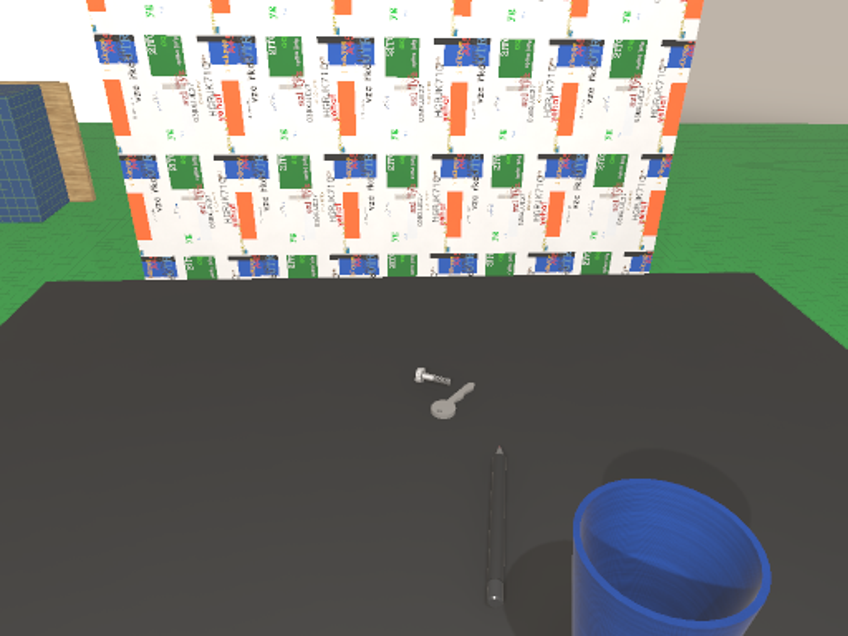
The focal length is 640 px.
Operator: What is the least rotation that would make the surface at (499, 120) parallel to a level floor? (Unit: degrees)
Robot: 90
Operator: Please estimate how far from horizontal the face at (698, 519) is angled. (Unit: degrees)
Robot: 83
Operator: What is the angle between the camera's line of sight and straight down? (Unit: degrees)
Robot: 61
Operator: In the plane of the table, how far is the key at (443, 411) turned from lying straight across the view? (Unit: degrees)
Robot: 62
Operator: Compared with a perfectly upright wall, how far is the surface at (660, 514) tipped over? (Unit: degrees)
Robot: 7
